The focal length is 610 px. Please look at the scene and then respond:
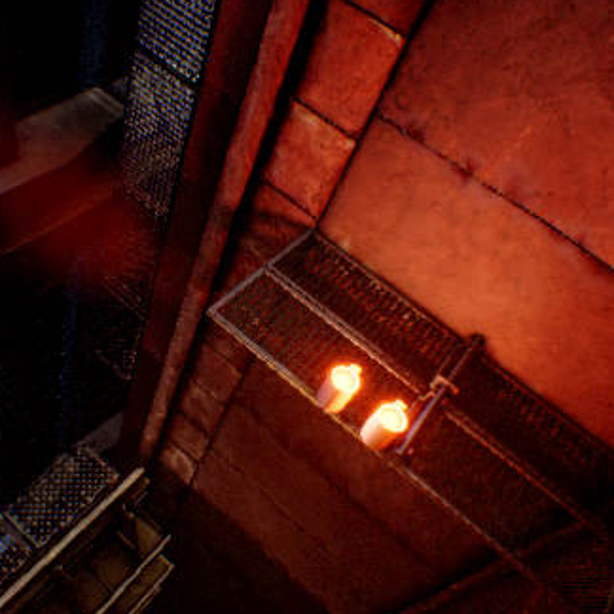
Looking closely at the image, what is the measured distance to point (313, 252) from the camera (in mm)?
8120

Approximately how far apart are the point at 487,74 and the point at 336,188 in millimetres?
2149

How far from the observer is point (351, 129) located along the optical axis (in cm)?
685

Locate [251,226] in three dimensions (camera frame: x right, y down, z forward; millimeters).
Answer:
(-817, -1109, 8415)

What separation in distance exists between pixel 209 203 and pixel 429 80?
3893 mm

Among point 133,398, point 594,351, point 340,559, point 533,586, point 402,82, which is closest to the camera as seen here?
point 402,82

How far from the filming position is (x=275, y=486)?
11644 mm

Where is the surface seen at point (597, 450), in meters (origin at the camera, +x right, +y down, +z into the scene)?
(3.22, 1.62, 7.17)

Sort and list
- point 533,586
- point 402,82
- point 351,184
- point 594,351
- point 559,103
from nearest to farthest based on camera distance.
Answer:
point 559,103, point 402,82, point 594,351, point 351,184, point 533,586

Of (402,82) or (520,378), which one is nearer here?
(402,82)

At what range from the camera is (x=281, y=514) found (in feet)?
39.6

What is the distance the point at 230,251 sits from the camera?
8903 mm

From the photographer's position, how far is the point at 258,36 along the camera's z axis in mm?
7104

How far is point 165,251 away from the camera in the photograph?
10075 mm

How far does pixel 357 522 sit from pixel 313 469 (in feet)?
3.98

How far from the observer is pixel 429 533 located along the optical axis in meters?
9.79

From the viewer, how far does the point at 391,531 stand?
10.3 metres

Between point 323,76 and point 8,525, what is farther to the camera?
point 8,525

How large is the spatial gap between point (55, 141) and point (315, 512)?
1223cm

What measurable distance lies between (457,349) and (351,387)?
6.43ft

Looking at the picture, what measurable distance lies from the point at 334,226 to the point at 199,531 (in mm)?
10108

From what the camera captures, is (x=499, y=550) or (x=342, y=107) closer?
(x=499, y=550)

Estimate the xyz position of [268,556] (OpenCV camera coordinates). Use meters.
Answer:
(-0.92, 5.57, 13.36)
